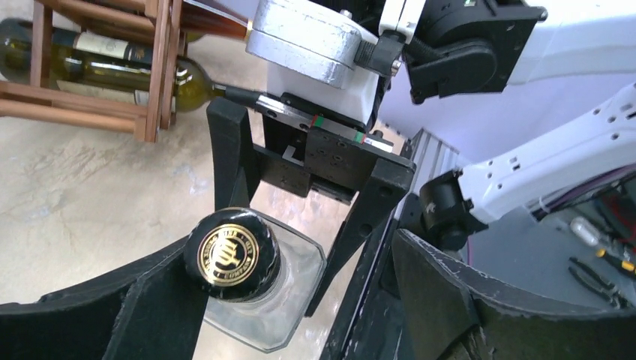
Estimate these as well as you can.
The way the wine rack @ (31, 101) must go, vertically in the frame, to land at the label is down.
Horizontal move in the image needed to bring the label to the wine rack @ (31, 101): left.
Camera depth of the wine rack @ (31, 101) relative to the label: farther.
Left/right direction to push the bottle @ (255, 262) to the wine rack @ (31, 101): left.
